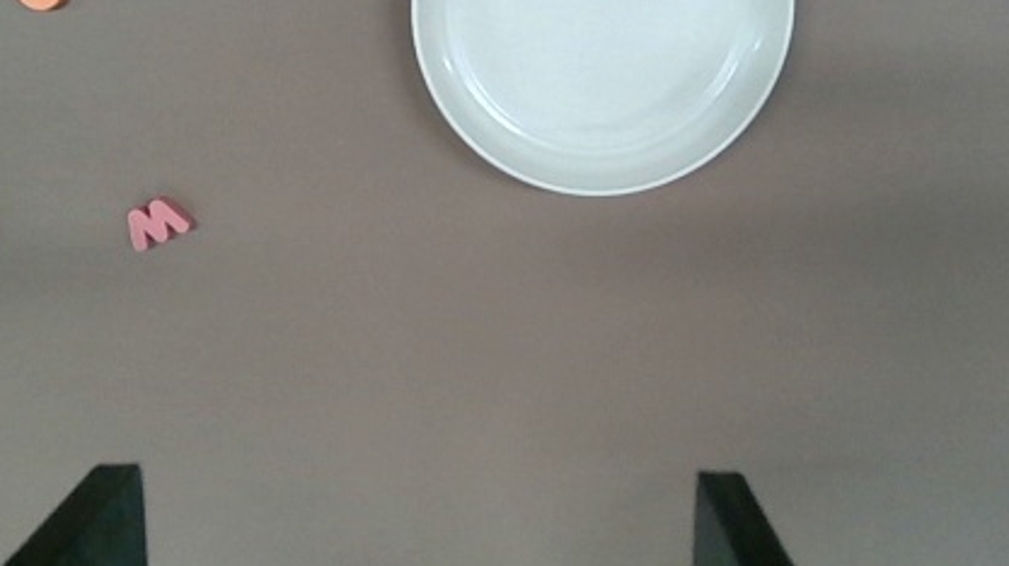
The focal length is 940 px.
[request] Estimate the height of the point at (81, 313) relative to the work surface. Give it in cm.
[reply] 0.0 centimeters
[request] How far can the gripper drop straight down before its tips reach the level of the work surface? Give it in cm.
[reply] 36.9 centimeters
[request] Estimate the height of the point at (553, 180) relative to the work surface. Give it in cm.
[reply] 1.7 centimeters
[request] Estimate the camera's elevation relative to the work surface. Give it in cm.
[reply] 50.9 centimeters
